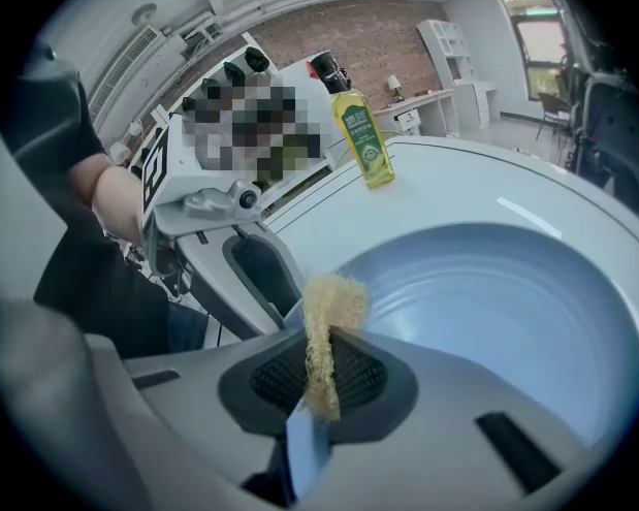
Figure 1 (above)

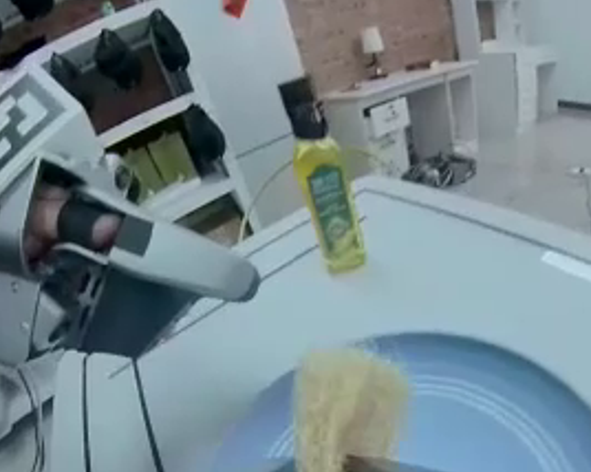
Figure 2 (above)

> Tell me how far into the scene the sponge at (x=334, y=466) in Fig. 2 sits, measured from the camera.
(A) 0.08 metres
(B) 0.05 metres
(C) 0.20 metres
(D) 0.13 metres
(A)
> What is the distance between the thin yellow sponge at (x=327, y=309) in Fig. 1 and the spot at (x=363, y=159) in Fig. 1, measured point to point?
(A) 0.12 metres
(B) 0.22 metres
(B)
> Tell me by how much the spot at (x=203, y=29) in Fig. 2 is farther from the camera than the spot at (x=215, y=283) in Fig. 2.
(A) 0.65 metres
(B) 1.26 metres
(B)
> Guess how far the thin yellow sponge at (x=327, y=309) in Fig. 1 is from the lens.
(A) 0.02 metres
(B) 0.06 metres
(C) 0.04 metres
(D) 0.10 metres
(D)
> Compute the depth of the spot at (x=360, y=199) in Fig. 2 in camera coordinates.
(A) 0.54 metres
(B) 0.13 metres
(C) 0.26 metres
(A)
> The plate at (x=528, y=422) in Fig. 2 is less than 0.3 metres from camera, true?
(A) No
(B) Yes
(B)
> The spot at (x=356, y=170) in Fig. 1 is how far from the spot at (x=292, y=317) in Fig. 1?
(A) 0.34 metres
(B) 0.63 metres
(A)
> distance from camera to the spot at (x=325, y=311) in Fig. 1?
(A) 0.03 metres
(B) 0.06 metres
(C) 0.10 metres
(C)
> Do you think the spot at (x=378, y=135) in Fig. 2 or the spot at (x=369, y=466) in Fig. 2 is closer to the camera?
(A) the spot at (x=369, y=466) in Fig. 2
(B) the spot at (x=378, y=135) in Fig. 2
(A)
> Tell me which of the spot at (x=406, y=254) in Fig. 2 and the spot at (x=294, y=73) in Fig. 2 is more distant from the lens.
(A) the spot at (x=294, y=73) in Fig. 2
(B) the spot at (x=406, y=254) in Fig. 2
(A)
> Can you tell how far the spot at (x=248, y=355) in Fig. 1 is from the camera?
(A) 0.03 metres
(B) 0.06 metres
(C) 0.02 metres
(B)
